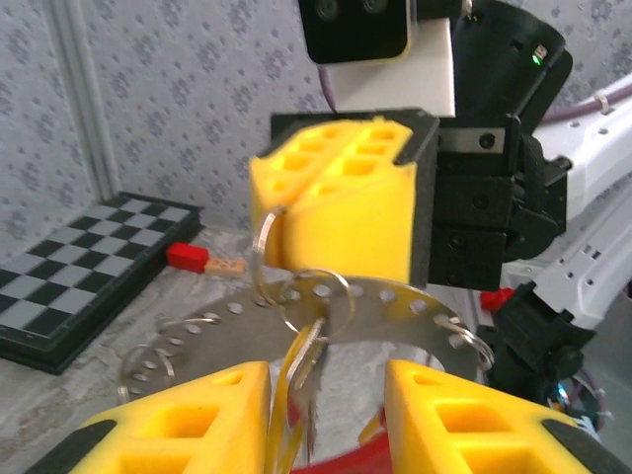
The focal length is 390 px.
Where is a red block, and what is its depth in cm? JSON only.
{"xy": [183, 256], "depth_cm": 61.8}
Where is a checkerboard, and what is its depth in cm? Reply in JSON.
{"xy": [64, 288], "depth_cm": 51.8}
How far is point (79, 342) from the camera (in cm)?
47.9
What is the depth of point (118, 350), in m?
0.492
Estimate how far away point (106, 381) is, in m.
0.453
